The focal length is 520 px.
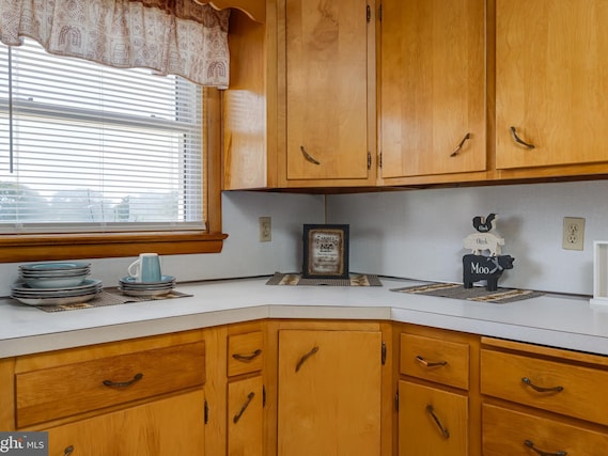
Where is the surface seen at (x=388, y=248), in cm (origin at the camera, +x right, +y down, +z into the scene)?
(39, 9, 243)

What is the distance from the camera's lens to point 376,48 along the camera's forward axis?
2000 mm

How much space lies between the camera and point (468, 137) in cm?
176

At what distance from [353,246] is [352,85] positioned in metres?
0.86

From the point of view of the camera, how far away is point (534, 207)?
1956 millimetres

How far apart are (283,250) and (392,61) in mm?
1045

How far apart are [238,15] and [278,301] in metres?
1.24

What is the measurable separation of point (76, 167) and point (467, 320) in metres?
1.46

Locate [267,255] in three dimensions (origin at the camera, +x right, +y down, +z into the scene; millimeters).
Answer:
(-172, 132, 2503)

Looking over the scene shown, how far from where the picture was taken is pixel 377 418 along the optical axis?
1697 millimetres

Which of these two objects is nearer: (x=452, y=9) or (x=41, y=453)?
(x=41, y=453)

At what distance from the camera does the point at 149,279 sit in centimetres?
185

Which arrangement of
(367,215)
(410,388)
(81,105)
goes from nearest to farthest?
(410,388) → (81,105) → (367,215)

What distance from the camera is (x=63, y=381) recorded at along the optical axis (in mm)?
1310

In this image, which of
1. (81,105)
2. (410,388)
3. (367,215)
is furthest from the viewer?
(367,215)

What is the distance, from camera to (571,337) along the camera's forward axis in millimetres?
1278

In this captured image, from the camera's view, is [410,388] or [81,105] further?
[81,105]

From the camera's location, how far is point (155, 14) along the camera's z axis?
2.04 metres

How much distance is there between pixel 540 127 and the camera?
1.60 m

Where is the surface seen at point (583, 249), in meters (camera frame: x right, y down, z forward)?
(0.99, 0.08, 1.83)

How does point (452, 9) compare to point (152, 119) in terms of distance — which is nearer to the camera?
point (452, 9)

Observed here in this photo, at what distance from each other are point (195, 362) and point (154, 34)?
127 centimetres

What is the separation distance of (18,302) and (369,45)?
5.02 ft
